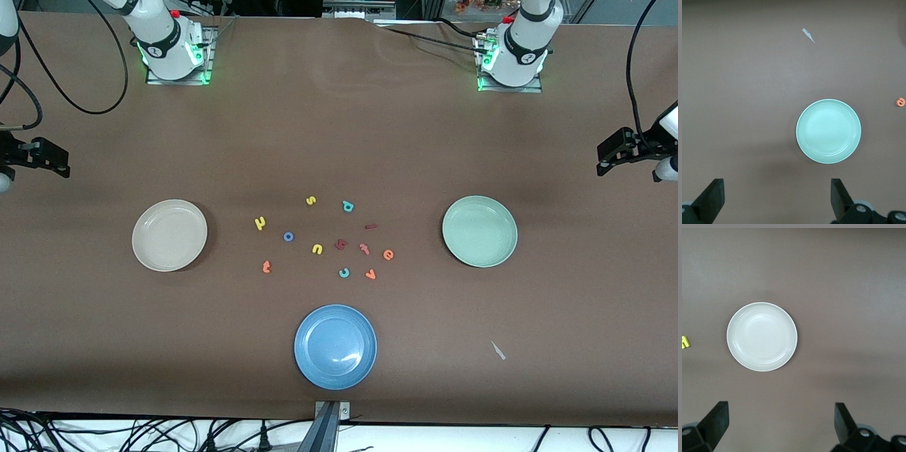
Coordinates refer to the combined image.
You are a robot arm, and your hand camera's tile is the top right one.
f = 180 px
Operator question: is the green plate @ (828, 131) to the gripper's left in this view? No
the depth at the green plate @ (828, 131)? Around 566 millimeters
